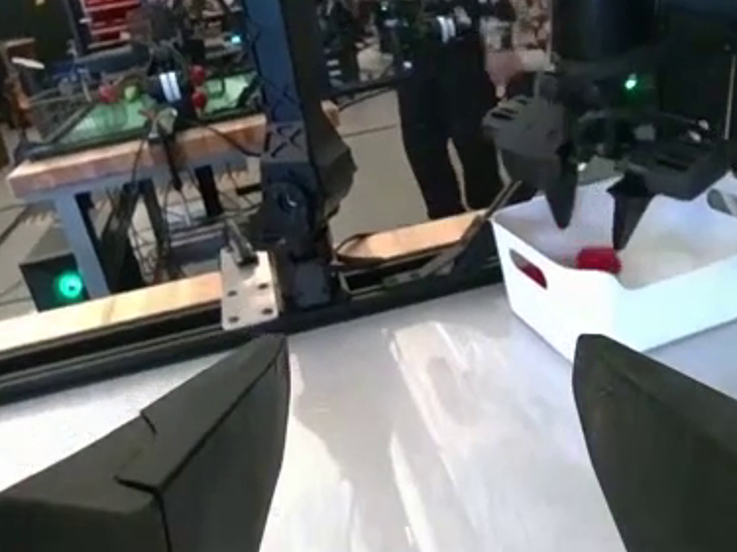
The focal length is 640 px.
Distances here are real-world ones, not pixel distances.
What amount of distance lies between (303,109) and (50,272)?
5.298 ft

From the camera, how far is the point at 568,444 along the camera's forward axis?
38.7cm

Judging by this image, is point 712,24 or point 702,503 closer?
point 702,503

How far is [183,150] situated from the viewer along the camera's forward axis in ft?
4.94

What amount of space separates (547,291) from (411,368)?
117mm

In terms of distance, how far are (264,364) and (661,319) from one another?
16.17 inches

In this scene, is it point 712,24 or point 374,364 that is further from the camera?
point 374,364

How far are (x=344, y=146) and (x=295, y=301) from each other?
0.470 ft

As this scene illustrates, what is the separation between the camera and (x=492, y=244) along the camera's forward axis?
58.0 cm

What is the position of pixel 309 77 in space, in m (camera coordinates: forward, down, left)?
(0.498, -0.156, 0.046)

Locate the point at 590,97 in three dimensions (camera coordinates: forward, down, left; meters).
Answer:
(0.415, -0.119, -0.147)

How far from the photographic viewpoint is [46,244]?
2039 mm

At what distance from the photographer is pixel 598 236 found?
0.56 metres

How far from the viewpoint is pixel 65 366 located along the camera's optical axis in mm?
547

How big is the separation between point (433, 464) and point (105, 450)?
0.35 metres

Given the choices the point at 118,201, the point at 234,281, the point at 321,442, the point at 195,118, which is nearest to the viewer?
the point at 321,442

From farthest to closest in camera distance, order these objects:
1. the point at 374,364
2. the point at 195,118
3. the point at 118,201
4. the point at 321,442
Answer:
the point at 118,201, the point at 195,118, the point at 374,364, the point at 321,442

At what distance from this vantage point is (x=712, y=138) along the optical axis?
40.1 centimetres

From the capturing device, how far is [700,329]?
17.98 inches

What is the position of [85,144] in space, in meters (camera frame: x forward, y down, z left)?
(1.568, -0.325, 0.696)

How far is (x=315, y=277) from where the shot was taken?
55.9 cm

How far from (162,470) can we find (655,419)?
0.06m

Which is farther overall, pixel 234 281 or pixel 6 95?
pixel 6 95
